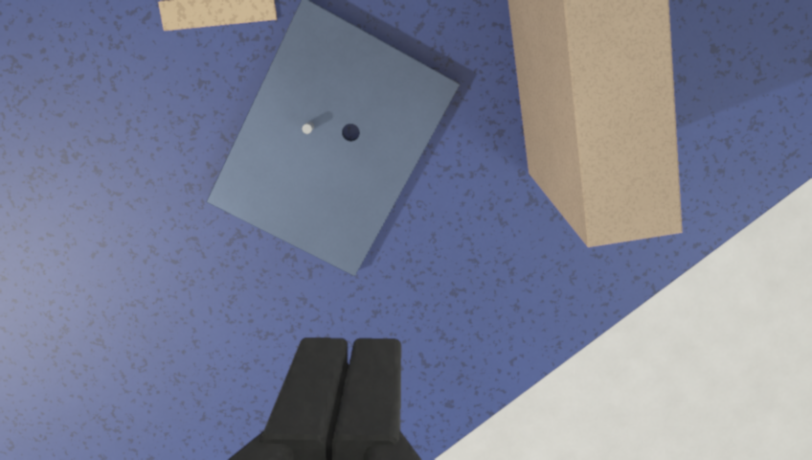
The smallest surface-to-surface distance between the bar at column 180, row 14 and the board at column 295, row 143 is 1 centimeter.
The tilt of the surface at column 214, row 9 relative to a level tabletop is 0 degrees.
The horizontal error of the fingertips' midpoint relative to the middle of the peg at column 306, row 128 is 5 centimeters.
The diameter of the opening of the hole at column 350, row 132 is 1 centimeter.
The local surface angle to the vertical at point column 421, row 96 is 90 degrees.
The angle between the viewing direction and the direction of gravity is 16 degrees.
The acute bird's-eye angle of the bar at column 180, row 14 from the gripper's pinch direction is 6 degrees.
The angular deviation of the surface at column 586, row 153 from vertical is 89 degrees.
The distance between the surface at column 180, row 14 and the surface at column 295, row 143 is 10 centimeters.
